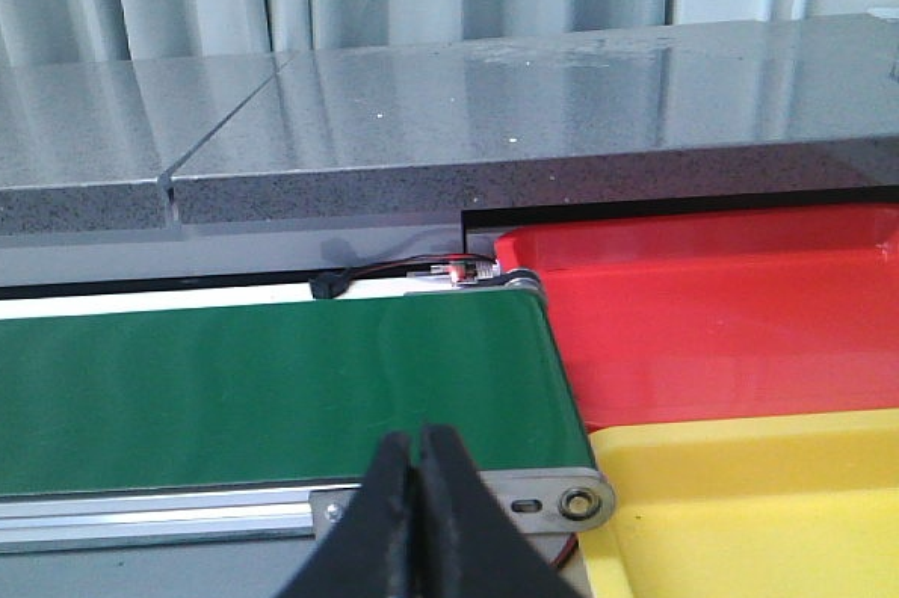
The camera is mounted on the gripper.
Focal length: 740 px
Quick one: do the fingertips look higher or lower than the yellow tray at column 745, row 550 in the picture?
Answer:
Higher
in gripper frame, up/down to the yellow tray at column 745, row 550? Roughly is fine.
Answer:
6 inches down
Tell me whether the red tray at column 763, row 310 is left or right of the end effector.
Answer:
Right
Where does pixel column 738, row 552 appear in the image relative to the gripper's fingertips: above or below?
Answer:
Below
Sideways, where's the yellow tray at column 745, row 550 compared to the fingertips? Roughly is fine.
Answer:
5 inches to the right
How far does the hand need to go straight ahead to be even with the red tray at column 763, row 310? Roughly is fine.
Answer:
Roughly 14 inches
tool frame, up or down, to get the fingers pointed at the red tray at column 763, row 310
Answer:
Down
